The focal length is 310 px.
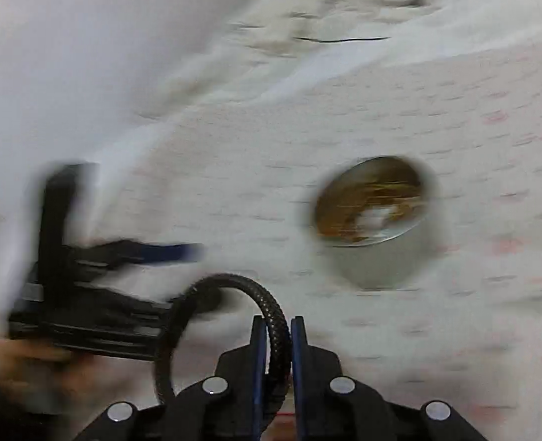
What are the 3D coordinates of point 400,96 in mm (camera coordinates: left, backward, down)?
(-162, -345, -163)

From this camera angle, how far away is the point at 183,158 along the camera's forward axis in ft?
1.85

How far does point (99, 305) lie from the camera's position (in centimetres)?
15.9

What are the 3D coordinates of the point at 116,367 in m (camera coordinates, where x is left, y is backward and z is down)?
(0.171, -0.276, 0.156)

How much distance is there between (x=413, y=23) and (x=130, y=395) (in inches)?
28.00

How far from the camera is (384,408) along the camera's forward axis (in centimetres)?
6.4

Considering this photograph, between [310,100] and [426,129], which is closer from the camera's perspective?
[426,129]

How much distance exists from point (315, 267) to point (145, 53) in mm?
921

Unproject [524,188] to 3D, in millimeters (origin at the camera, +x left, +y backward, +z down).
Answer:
(-182, -166, -29)

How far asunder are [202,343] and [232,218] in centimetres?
15.6

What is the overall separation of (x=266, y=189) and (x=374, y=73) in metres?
0.28

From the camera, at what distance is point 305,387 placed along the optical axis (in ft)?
0.26

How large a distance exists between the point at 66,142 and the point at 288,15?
0.72 m

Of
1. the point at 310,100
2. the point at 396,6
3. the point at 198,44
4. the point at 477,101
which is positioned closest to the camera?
the point at 477,101

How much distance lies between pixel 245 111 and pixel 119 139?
31.2cm

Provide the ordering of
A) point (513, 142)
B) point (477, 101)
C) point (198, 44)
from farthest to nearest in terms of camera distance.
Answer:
point (198, 44), point (477, 101), point (513, 142)

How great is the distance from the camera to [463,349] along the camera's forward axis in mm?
132

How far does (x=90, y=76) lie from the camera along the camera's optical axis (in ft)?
2.40

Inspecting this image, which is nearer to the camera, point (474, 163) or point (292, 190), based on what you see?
point (474, 163)

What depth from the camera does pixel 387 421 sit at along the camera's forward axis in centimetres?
5.9

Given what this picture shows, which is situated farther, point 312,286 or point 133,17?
point 133,17

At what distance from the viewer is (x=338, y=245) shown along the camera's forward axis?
0.617 feet

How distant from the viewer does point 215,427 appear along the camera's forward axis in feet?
0.21
